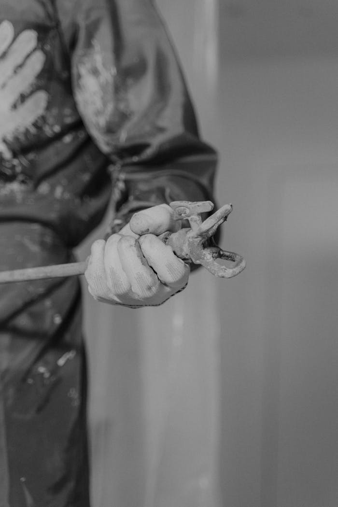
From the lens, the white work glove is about 100 cm away.
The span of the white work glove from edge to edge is 10 cm.
